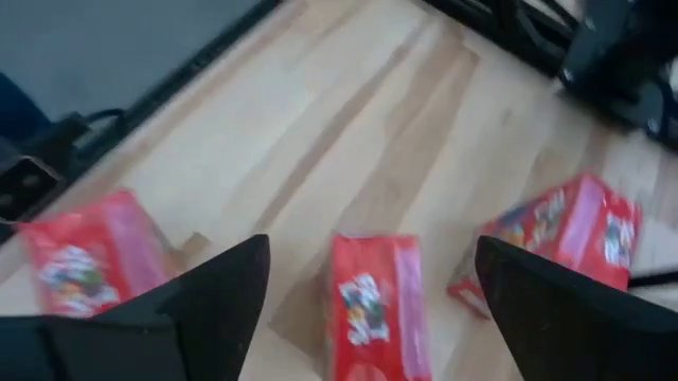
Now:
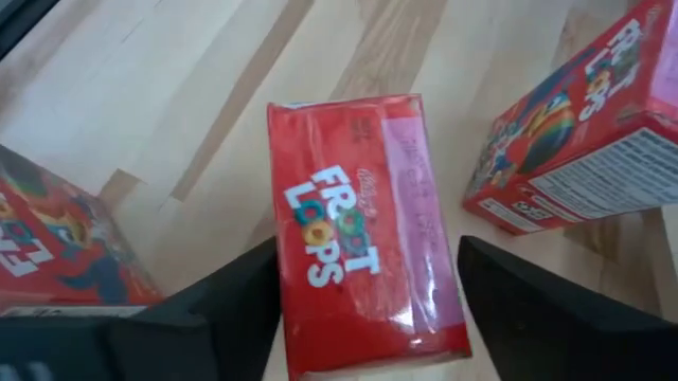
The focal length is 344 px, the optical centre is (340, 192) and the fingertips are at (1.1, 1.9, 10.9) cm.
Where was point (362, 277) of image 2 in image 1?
[382, 343]
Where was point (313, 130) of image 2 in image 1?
[357, 252]
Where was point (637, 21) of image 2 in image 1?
[563, 194]
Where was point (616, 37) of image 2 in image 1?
[553, 197]
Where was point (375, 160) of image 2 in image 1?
[391, 274]
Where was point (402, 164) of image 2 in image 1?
[405, 278]
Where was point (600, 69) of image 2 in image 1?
[541, 216]
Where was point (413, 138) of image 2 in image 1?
[413, 263]
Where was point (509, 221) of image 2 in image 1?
[479, 308]
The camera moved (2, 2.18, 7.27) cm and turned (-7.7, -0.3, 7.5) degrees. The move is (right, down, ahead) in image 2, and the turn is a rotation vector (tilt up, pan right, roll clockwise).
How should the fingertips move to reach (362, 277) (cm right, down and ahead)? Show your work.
In image 1: (382, 343)
Lens distortion: small
With the camera's turn undone = (382, 343) rotated by (7.7, 0.3, -7.5) degrees = (397, 284)
Parallax in x = 397 - 362 = 35 px
Pixels from centre = 397 - 340 = 57 px
Depth = (focal length * move right - pixels from centre * move ahead) / parallax = (344 * 2 - 57 * 7.27) / 35 = (688 - 414.39) / 35 = 273.61 / 35 = 7.8 cm
Right of the camera = (x - centre x) * depth / focal length = (362 - 340) * 7.8 / 344 = 0.5 cm
Down from the camera = (y - centre y) * depth / focal length = (277 - 192) * 7.8 / 344 = 1.9 cm
Offset = (right, down, depth) - fingertips = (0.5, 1.9, 7.8) - (1.1, 1.9, 10.9) = (-0.6, 0.0, -3.1) cm
Between the fingers? maybe
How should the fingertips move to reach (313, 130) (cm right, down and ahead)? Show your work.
In image 1: (357, 252)
Lens distortion: small
With the camera's turn undone = (357, 252) rotated by (7.7, 0.3, -7.5) degrees = (363, 203)
Parallax in y = 203 - 130 = 73 px
Pixels from centre = 203 - 192 = 11 px
Depth = (focal length * move down - pixels from centre * move ahead) / parallax = (344 * 2.18 - 11 * 7.27) / 73 = (749.92 - 79.97) / 73 = 669.95 / 73 = 9.2 cm
Right of the camera = (x - centre x) * depth / focal length = (313 - 340) * 9.2 / 344 = -0.7 cm
Down from the camera = (y - centre y) * depth / focal length = (130 - 192) * 9.2 / 344 = -1.7 cm
Offset = (right, down, depth) - fingertips = (-0.7, -1.7, 9.2) - (1.1, 1.9, 10.9) = (-1.8, -3.6, -1.7) cm
Between the fingers? no
